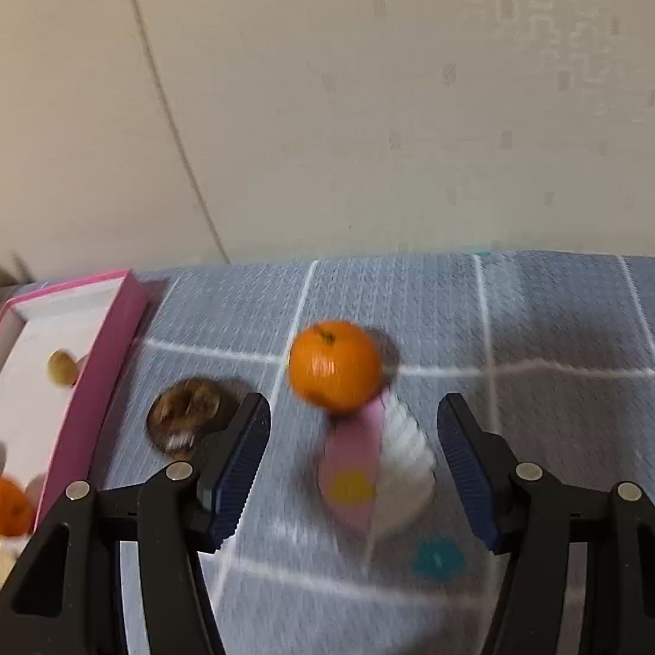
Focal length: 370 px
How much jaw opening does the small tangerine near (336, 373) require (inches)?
It's about 1.7 in across.

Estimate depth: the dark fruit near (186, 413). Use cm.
Estimated at 14.2 cm.

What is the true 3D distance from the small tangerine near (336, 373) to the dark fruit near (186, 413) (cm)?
Roughly 6.8 cm.

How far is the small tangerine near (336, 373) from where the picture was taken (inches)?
I'd estimate 5.7 in.

